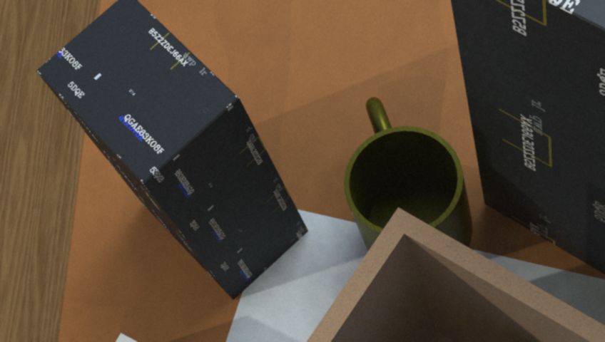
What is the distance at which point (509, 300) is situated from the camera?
61.9 centimetres

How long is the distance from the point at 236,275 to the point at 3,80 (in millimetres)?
1307

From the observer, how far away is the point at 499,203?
791 mm

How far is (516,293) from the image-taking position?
24.01 inches

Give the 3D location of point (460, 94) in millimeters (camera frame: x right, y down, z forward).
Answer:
(100, -49, 843)

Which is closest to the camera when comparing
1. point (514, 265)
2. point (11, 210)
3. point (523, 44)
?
point (523, 44)

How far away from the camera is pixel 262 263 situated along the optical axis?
31.89 inches

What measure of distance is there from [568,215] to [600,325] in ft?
0.469

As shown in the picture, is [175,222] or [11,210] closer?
[175,222]

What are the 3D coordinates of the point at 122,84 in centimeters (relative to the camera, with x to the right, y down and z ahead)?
(-9.1, -4.4, 66.9)

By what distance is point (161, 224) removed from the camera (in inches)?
33.31

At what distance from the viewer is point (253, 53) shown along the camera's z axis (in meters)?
0.883

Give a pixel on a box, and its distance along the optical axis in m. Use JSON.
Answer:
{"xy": [178, 142], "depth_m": 0.650}

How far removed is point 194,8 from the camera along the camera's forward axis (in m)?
0.905

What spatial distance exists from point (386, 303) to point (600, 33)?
199mm

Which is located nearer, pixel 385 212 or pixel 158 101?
pixel 158 101

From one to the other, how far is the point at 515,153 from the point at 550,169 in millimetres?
22

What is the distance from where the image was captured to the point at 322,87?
33.98 inches
